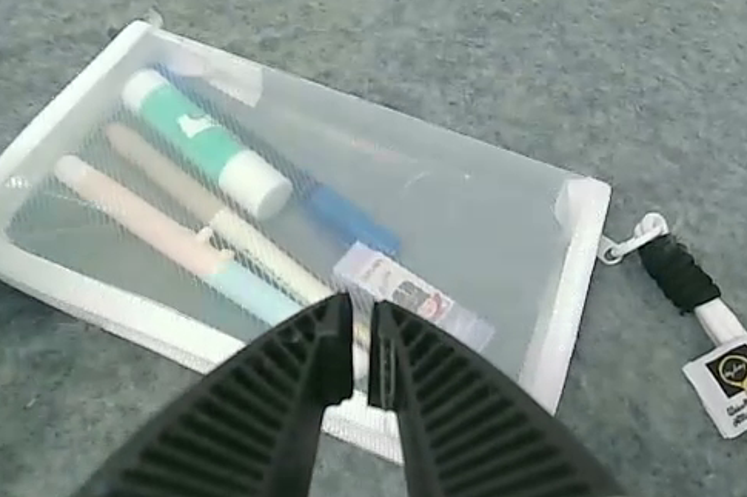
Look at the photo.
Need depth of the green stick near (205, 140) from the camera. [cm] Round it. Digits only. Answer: 29
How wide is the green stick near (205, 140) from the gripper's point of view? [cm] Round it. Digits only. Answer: 2
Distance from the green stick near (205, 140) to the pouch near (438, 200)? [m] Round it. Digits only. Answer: 0.10
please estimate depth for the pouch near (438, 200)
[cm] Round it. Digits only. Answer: 29
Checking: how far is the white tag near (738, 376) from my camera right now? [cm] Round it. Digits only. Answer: 25
